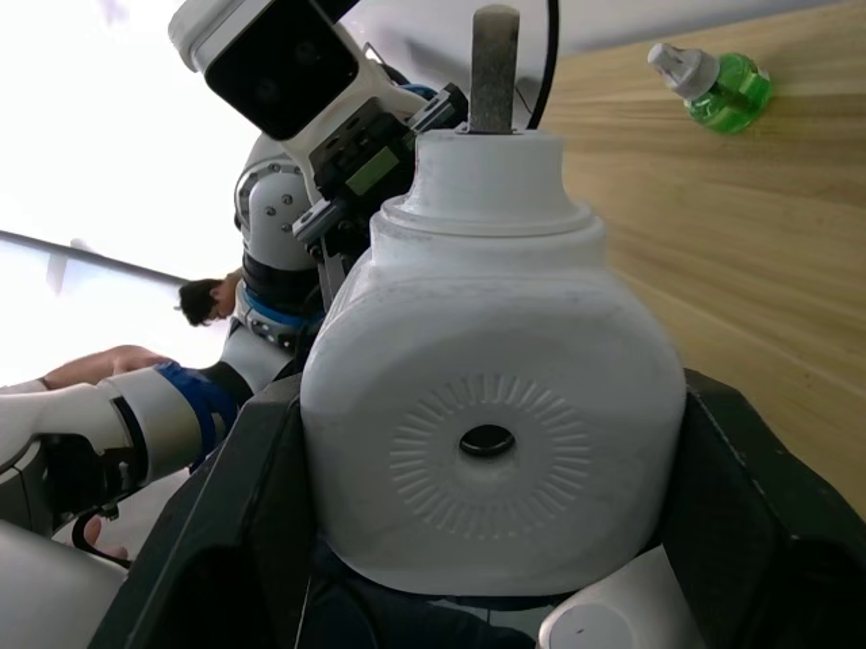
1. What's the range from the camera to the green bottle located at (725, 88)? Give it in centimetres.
32
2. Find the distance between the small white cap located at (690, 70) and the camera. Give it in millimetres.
317
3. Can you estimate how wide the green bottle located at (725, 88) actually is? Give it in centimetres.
4
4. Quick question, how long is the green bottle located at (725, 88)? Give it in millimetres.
63
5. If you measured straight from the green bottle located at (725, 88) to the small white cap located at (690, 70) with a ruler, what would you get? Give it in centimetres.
3
